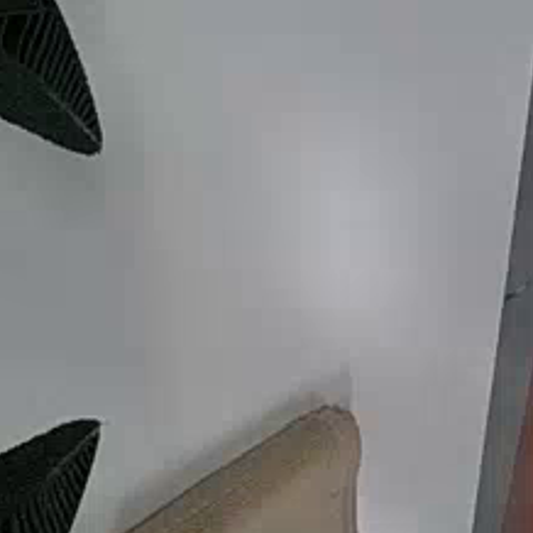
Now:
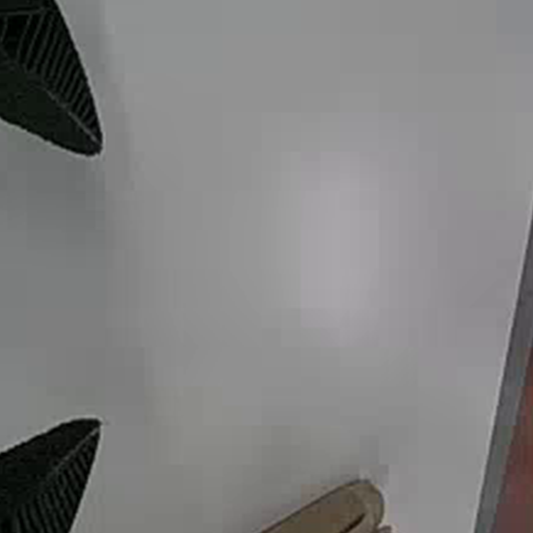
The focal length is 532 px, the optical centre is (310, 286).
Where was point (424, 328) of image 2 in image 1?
[411, 291]
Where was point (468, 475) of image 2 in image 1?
[466, 445]
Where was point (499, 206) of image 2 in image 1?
[484, 164]
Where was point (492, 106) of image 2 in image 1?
[470, 58]
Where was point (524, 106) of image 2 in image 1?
[504, 59]
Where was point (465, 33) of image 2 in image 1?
out of view
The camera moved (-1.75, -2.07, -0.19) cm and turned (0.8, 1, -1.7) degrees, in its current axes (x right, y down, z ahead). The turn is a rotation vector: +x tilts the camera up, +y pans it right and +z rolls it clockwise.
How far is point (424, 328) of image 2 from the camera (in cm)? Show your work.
Match in image 1: (411, 291)
Lens distortion: small
Without the rotation = (411, 291) rotated by (-0.8, -1, 1.7) degrees = (401, 301)
Parallax in y = 301 - 328 = -27 px
Pixels from centre = 301 - 286 = 15 px
Depth = (focal length * move down - pixels from centre * move ahead) / parallax = (532 * (-2.07) - 15 * (-0.19)) / (-27) = (-1101.24 - (-2.85)) / (-27) = -1098.39 / (-27) = 40.7 cm
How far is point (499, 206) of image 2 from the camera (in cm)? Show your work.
Match in image 1: (484, 164)
Lens distortion: small
Without the rotation = (484, 164) rotated by (-0.8, -1, 1.7) degrees = (477, 177)
Parallax in y = 177 - 206 = -29 px
Pixels from centre = 177 - 286 = -109 px
Depth = (focal length * move down - pixels from centre * move ahead) / parallax = (532 * (-2.07) - (-109) * (-0.19)) / (-29) = (-1101.24 - 20.71) / (-29) = -1121.95 / (-29) = 38.7 cm
